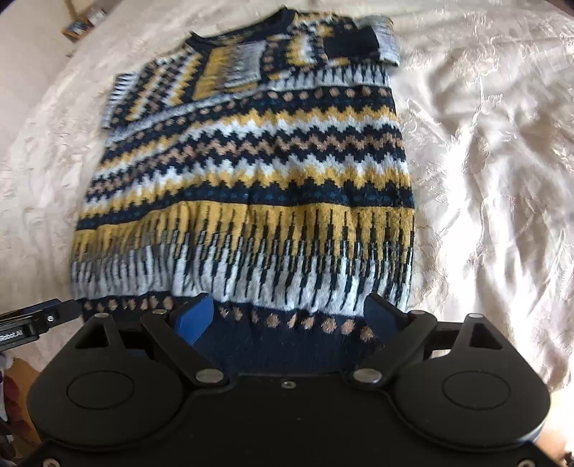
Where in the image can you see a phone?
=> I don't see a phone.
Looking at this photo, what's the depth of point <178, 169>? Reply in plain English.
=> It's 11.0 in away.
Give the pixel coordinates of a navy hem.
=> <280, 345>
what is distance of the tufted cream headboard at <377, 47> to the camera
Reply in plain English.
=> I can't see the tufted cream headboard here.
